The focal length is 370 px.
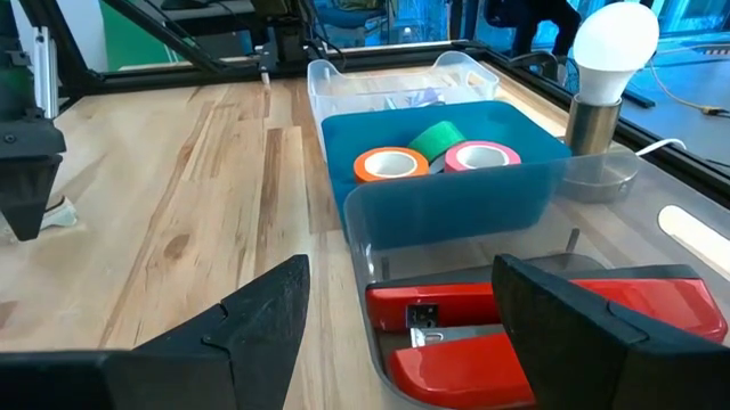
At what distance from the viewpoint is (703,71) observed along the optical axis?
3.301m

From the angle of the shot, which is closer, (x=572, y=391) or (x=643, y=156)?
(x=572, y=391)

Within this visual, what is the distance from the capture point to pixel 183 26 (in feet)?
3.143

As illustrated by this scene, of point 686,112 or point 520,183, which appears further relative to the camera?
point 686,112

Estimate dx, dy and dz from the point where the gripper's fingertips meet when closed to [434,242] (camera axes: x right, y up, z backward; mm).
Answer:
(38, -11, -181)

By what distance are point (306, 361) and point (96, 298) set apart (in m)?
0.166

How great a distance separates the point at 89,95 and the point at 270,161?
0.449m

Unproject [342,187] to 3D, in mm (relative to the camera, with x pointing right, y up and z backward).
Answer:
(-21, 12, -262)

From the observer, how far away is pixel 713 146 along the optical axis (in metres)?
2.193

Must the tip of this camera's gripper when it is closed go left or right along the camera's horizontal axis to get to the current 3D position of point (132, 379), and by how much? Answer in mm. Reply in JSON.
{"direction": "left", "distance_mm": 35}

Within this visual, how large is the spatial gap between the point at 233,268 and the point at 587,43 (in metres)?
0.339

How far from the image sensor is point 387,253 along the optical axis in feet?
0.929

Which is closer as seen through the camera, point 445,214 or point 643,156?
point 445,214

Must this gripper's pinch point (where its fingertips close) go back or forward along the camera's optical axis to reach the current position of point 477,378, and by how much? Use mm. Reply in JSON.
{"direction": "forward", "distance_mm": 62}

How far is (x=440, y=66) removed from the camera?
2.076 ft

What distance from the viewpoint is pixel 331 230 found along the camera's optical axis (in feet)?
1.036

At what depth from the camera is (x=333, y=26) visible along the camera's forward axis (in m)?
2.889

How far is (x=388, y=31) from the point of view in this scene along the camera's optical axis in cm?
323.3

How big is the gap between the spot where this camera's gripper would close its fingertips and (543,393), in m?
0.046

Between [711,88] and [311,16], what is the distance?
371.6cm

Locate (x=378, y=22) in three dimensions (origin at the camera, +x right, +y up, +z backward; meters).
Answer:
(0.049, 1.547, -3.107)

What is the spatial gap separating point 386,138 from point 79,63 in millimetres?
581

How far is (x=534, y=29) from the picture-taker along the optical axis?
2.868m

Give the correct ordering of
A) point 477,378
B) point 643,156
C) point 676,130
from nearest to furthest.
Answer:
point 477,378 < point 643,156 < point 676,130

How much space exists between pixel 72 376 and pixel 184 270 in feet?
0.906

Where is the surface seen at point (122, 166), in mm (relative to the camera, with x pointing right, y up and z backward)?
(-286, 43, -418)

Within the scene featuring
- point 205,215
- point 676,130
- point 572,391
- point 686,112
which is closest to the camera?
point 572,391
